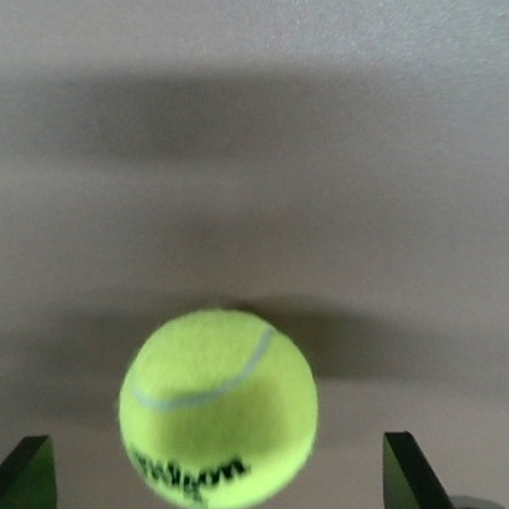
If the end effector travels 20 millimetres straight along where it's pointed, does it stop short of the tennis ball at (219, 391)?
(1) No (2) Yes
(1)
